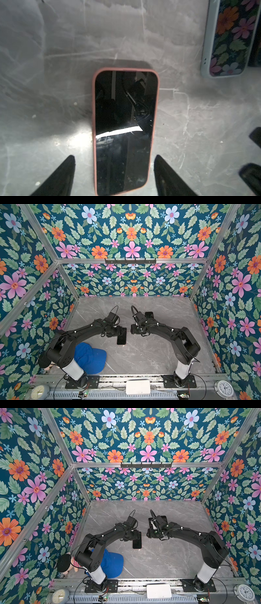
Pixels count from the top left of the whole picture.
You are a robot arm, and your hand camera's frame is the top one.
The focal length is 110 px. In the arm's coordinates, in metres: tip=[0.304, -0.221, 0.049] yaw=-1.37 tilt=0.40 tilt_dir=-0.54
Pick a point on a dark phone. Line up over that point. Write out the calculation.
Dark phone: at (124, 127)
Spot straight below the gripper: (106, 141)
Gap right in the picture: about 0.021 m
Gap up in the picture: about 0.013 m
Picture right, in the arm's axes = (cos(yaw), sin(yaw)) = (cos(-1.37), sin(-1.37)) = (0.199, -0.980)
Picture up, in the arm's axes = (-sin(yaw), cos(yaw)) = (0.980, 0.199)
Move = gap right * picture right + gap up * picture up = 0.021 * (0.199, -0.980) + 0.013 * (0.980, 0.199) = (0.017, -0.018) m
Goal = tip + move = (0.304, -0.221) + (0.017, -0.018) = (0.321, -0.239) m
Length of the move = sqrt(0.017^2 + (-0.018)^2) = 0.025 m
Lined up before moving (within 0.02 m)? 0.025 >= 0.02, so no
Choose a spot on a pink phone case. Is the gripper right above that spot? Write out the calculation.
Pink phone case: at (93, 118)
Spot straight below the gripper: (106, 141)
Gap right in the picture: about -0.015 m
Gap up in the picture: about 0.028 m
Picture right, in the arm's axes = (cos(yaw), sin(yaw)) = (cos(-1.37), sin(-1.37)) = (0.199, -0.980)
Picture up, in the arm's axes = (-sin(yaw), cos(yaw)) = (0.980, 0.199)
Move = gap right * picture right + gap up * picture up = -0.015 * (0.199, -0.980) + 0.028 * (0.980, 0.199) = (0.024, 0.020) m
Goal = tip + move = (0.304, -0.221) + (0.024, 0.020) = (0.328, -0.201) m
Length of the move = sqrt(0.024^2 + 0.020^2) = 0.031 m
Lined up (within 0.02 m)? 0.031 >= 0.02, so no
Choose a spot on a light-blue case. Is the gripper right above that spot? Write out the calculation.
Light-blue case: at (226, 37)
Spot straight below the gripper: (106, 141)
Gap right in the picture: about 0.150 m
Gap up in the picture: about 0.112 m
Picture right, in the arm's axes = (cos(yaw), sin(yaw)) = (cos(-1.37), sin(-1.37)) = (0.199, -0.980)
Picture up, in the arm's axes = (-sin(yaw), cos(yaw)) = (0.980, 0.199)
Move = gap right * picture right + gap up * picture up = 0.150 * (0.199, -0.980) + 0.112 * (0.980, 0.199) = (0.140, -0.125) m
Goal = tip + move = (0.304, -0.221) + (0.140, -0.125) = (0.444, -0.346) m
Length of the move = sqrt(0.140^2 + (-0.125)^2) = 0.188 m
Lined up (within 0.02 m)? 0.188 >= 0.02, so no
